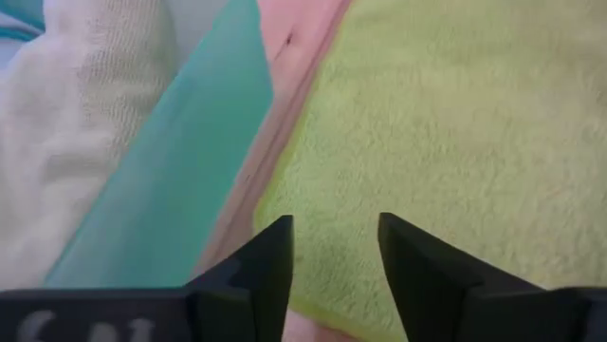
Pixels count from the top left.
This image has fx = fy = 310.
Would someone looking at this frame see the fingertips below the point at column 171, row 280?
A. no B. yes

A.

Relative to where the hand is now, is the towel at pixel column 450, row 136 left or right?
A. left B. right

B.

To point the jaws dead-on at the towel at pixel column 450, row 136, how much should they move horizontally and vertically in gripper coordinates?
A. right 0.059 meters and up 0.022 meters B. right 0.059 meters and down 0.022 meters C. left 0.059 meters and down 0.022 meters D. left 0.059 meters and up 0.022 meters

A.

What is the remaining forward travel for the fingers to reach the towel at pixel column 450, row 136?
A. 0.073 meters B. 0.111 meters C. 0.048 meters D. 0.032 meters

C.

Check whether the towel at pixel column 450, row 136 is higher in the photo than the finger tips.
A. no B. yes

B.

